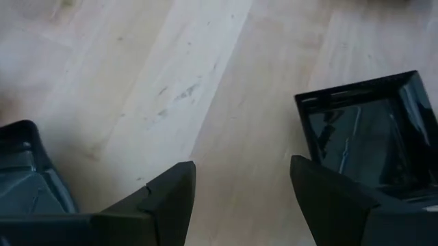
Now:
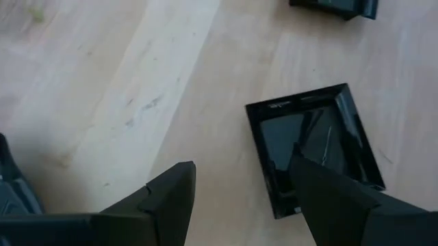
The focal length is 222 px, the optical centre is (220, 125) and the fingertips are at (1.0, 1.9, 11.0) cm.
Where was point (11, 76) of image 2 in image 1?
[42, 63]
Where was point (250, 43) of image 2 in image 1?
[295, 26]
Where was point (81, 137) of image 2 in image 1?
[112, 128]
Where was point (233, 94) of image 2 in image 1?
[276, 83]
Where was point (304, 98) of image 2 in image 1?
[363, 87]
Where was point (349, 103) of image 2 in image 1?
[418, 95]
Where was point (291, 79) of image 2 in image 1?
[343, 66]
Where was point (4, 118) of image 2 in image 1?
[35, 106]
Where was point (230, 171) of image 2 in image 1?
[272, 169]
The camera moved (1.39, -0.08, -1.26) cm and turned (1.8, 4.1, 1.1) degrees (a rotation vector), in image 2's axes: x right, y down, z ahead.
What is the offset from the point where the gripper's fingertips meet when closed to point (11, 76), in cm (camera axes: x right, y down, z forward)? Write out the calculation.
Match in image 1: (42, 63)
Lens distortion: small
With the camera's turn undone = (42, 63) rotated by (-1.8, -4.1, -1.1) degrees = (15, 71)
Parallax in y = 71 − 76 = -5 px, too small to triangulate
Estimated depth ≈ 13.8 cm
Right of the camera ≈ -13.2 cm
Down from the camera ≈ -3.1 cm
From the fingertips = (right, down, depth) − fingertips = (-13.2, -3.1, 13.8) − (1.0, 1.9, 11.0) = (-14.2, -5.0, 2.8) cm
Would closing now pinch that exact spot? no
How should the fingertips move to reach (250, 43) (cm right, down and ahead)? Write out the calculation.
Match in image 1: (295, 26)
Lens distortion: small
With the camera's turn undone = (295, 26) rotated by (-1.8, -4.1, -1.1) degrees = (275, 35)
Parallax in x = 275 − 250 = 25 px
Pixels from centre = 275 − 220 = 55 px
Depth = (focal length × move right − pixels from centre × move ahead) ÷ parallax = (222 × 1.39 − 55 × (-1.26)) ÷ 25 = (308.58 − (-69.3)) ÷ 25 = 377.88 ÷ 25 = 15.1 cm
Right of the camera = (x − centre x) × depth ÷ focal length = (250 − 220) × 15.1 ÷ 222 = 2.0 cm
Down from the camera = (y − centre y) × depth ÷ focal length = (43 − 125) × 15.1 ÷ 222 = -5.6 cm
From the fingertips = (right, down, depth) − fingertips = (2.0, -5.6, 15.1) − (1.0, 1.9, 11.0) = (1.0, -7.5, 4.1) cm
Would closing now pinch that exact spot? no
